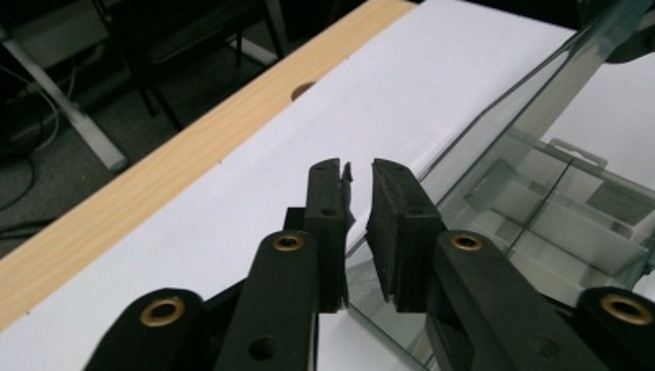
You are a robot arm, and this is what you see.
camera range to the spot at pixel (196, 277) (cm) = 28.7
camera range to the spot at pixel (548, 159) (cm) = 27.5
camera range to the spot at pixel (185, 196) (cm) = 33.9
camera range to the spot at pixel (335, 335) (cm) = 24.7
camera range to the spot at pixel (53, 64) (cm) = 131.1
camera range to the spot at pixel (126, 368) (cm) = 4.8
